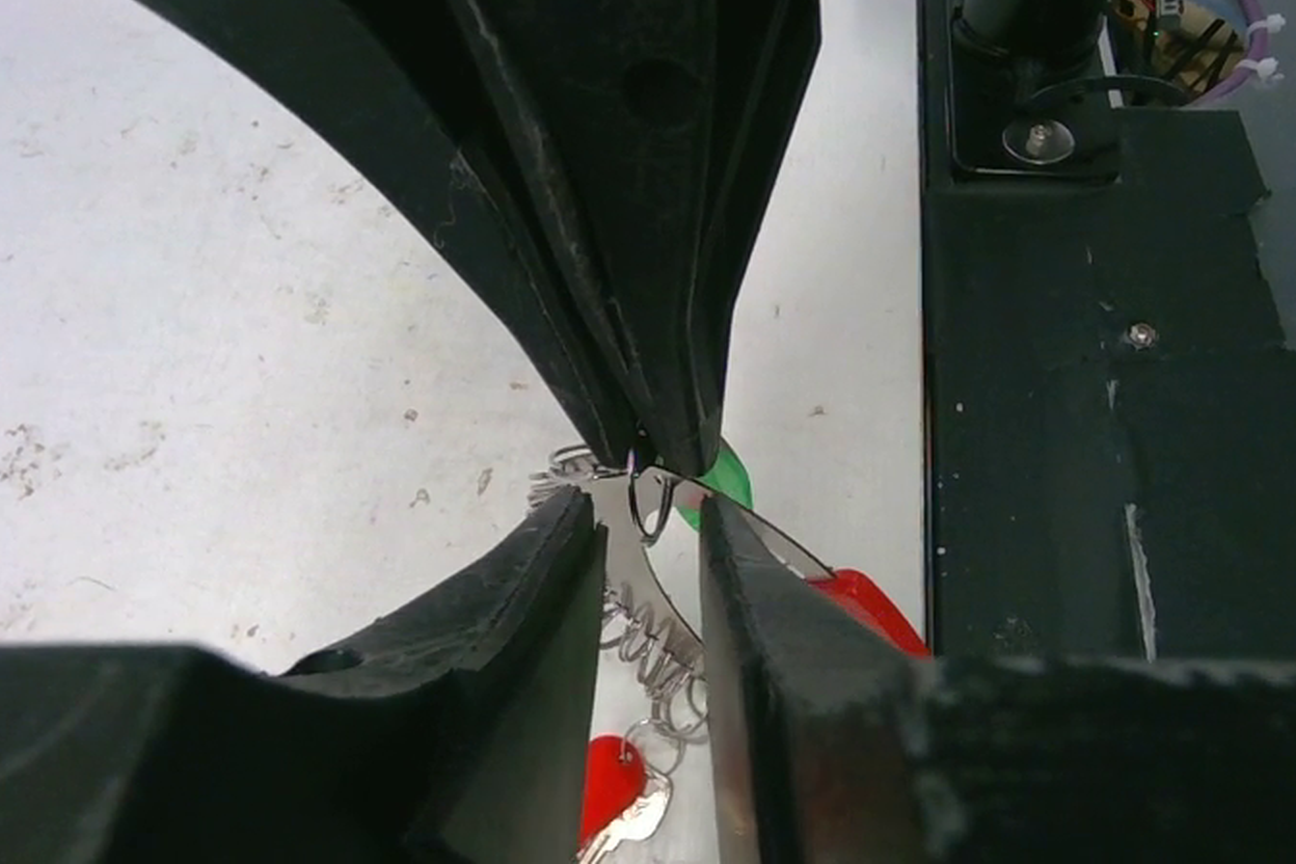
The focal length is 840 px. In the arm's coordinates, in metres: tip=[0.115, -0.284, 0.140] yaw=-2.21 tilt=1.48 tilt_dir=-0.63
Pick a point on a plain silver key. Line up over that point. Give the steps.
Plain silver key: at (633, 826)
Going straight down, the gripper lands at: (643, 505)
Error right in the image ≈ -0.018 m
Error up in the image ≈ -0.035 m
Image right, in the arm's axes = (cos(yaw), sin(yaw)) = (cos(-2.21), sin(-2.21)) = (-0.597, -0.803)
Image up, in the arm's axes = (-sin(yaw), cos(yaw)) = (0.803, -0.597)
Move = error right * image right + error up * image up = -0.018 * (-0.597, -0.803) + (-0.035) * (0.803, -0.597) = (-0.017, 0.035) m
New position = tip + move = (0.115, -0.284) + (-0.017, 0.035) = (0.098, -0.249) m
Length of the move = sqrt((-0.017)^2 + 0.035^2) = 0.039 m
Lined up to begin with (within 0.02 m)? 0.039 >= 0.02, so no
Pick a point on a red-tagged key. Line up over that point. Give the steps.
Red-tagged key: at (618, 772)
Going straight down, the gripper lands at: (643, 505)
Error right in the image ≈ -0.022 m
Error up in the image ≈ -0.020 m
Image right, in the arm's axes = (cos(yaw), sin(yaw)) = (cos(-2.21), sin(-2.21)) = (-0.597, -0.803)
Image up, in the arm's axes = (-sin(yaw), cos(yaw)) = (0.803, -0.597)
Move = error right * image right + error up * image up = -0.022 * (-0.597, -0.803) + (-0.020) * (0.803, -0.597) = (-0.003, 0.030) m
New position = tip + move = (0.115, -0.284) + (-0.003, 0.030) = (0.112, -0.254) m
Length of the move = sqrt((-0.003)^2 + 0.030^2) = 0.030 m
Lined up to begin with (within 0.02 m)? 0.030 >= 0.02, so no
